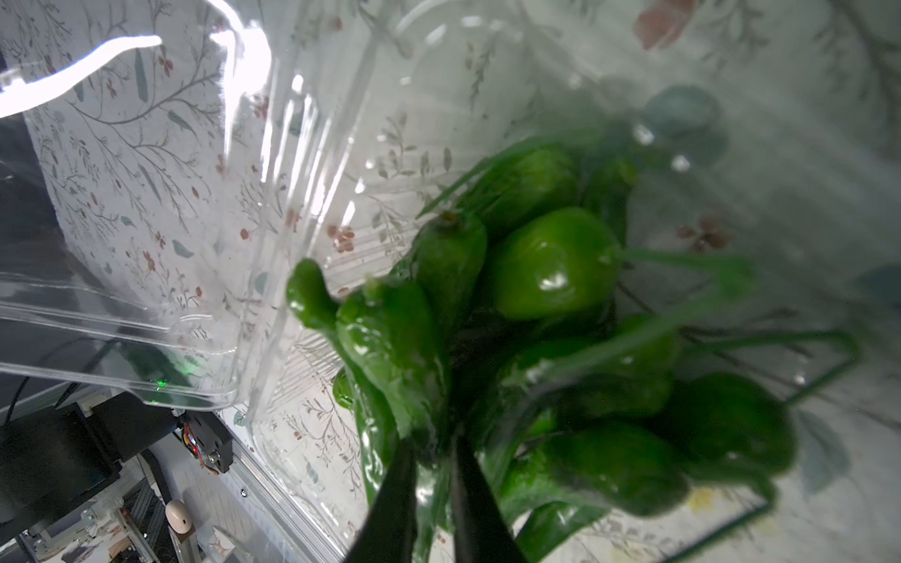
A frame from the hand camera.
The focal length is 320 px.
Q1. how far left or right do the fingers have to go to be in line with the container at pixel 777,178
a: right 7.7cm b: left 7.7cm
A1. a: right 7.7cm

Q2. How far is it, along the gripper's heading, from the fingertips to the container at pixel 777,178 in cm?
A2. 1.1cm

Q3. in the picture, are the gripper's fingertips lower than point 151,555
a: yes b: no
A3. b: no

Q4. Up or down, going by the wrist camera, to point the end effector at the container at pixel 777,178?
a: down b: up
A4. b: up

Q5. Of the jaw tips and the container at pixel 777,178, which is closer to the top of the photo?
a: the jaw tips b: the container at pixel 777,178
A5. b: the container at pixel 777,178

